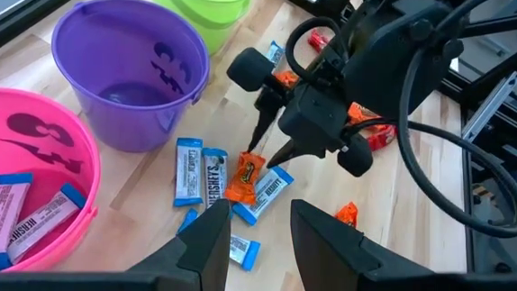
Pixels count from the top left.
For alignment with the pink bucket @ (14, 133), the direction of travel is left.
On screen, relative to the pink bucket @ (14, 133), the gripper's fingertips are lower.
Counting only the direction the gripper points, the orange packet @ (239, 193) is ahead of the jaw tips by 22.5 centimetres.
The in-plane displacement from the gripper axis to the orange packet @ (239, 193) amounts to 0.6 centimetres left and 10.4 centimetres down.
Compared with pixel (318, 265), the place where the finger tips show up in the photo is higher.
